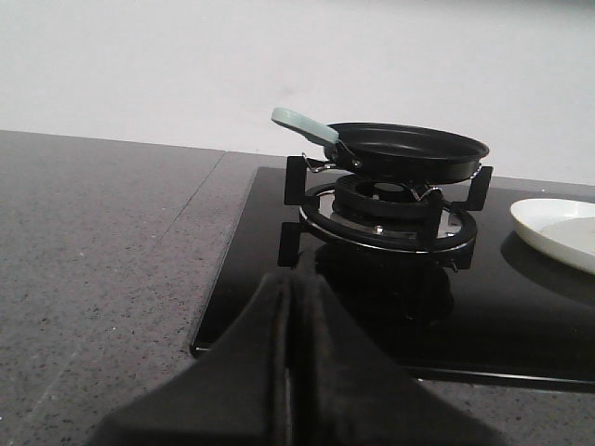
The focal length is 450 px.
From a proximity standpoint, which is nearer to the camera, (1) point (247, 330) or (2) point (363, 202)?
(1) point (247, 330)

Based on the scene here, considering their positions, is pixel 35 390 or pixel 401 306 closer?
pixel 35 390

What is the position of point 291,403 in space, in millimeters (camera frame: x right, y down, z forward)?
(-1, 39, 89)

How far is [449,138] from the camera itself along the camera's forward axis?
49.4 centimetres

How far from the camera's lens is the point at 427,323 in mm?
298

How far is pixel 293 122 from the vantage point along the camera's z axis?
1.159 feet

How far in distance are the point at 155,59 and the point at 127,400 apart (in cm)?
57.1

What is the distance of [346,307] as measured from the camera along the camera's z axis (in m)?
0.308

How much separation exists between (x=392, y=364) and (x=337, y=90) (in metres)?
0.656

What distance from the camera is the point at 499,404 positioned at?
0.239m

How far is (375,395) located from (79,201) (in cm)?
46.6

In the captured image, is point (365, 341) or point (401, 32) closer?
point (365, 341)

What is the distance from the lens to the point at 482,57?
68.2 cm

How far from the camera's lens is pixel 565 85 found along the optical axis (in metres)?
0.695

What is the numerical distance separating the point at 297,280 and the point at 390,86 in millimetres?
627

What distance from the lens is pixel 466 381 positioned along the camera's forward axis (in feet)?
0.837

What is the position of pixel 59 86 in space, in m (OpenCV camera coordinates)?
(-0.363, -0.175, 0.698)

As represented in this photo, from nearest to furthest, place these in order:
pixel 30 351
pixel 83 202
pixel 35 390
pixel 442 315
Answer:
pixel 35 390
pixel 30 351
pixel 442 315
pixel 83 202

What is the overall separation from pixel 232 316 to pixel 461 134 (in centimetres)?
55.4

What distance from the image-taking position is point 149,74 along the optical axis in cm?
69.0

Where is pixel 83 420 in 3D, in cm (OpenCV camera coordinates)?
(-9.6, 9.8, 20.6)

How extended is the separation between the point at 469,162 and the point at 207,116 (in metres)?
0.440

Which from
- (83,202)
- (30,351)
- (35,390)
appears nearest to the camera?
(35,390)
